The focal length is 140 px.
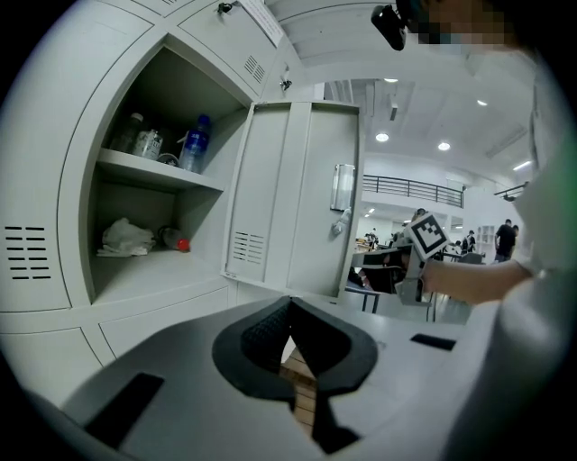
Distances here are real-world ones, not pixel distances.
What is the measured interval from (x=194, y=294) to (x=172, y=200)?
467mm

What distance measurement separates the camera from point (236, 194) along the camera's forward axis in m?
0.28

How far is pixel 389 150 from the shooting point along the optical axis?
514.6cm

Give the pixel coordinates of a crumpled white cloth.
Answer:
(127,237)

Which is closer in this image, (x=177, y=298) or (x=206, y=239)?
(x=177, y=298)

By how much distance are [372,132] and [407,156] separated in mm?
2199

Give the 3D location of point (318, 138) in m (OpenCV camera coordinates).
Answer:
(0.060, -0.194, 0.253)

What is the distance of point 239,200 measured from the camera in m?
0.28

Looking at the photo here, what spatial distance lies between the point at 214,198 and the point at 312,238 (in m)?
0.27

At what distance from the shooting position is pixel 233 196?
0.909 feet

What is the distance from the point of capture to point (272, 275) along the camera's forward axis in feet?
0.86

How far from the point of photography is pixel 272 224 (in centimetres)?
26.4

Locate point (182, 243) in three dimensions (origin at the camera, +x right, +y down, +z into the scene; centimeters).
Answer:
(-32.0, 4.1, 34.4)

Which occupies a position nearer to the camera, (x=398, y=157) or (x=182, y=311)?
(x=182, y=311)

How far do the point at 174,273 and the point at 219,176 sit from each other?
0.849ft

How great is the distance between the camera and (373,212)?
19.476 feet

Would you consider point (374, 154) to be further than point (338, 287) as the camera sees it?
Yes

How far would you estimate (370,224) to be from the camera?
5.91 m
